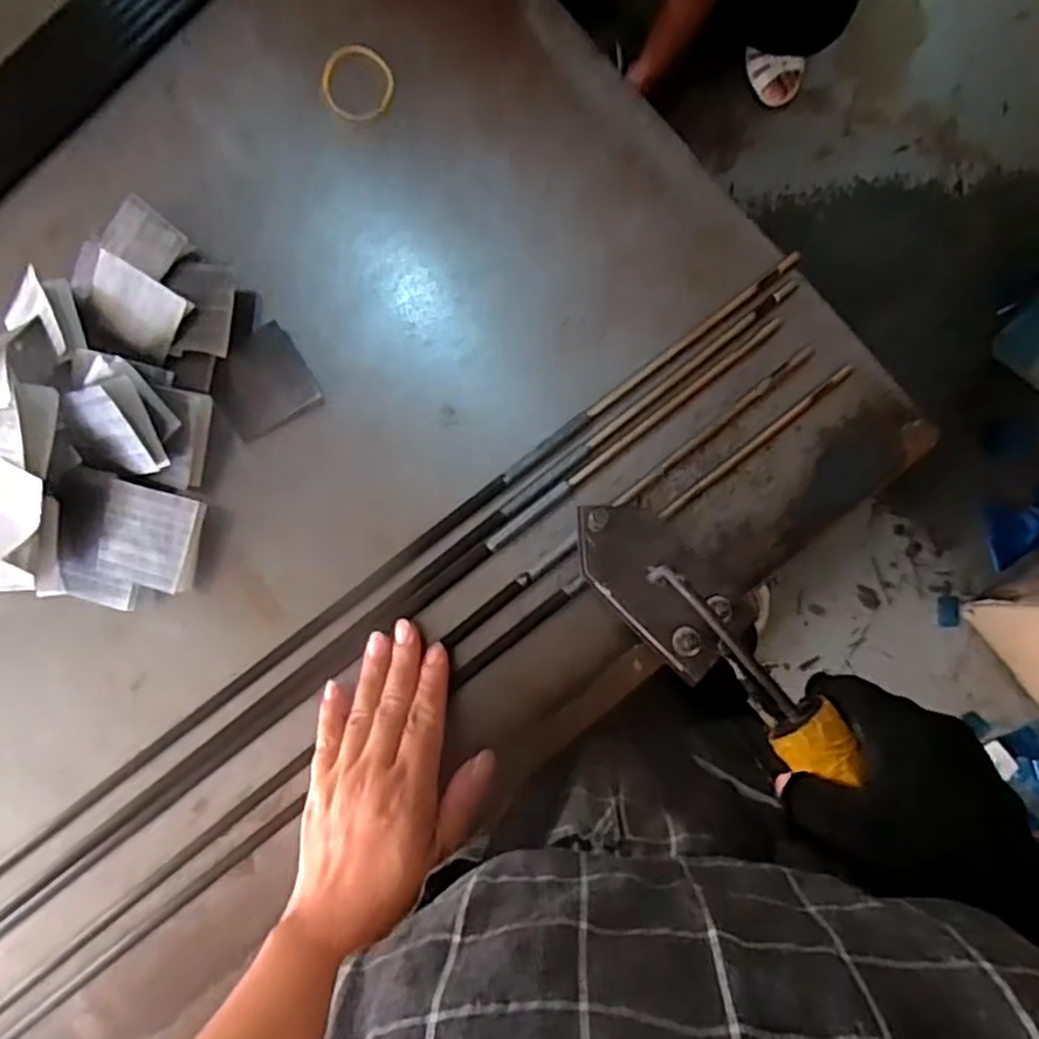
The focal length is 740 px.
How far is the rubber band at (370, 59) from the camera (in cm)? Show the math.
Opposite edges: (358, 43), (358, 124)
True span ≈ 5.1 cm
Span in the image = 124 − 43 = 81 px
Depth = focal length × true span / span in the image = 740 × 5.1 / 81 = 46.6 cm
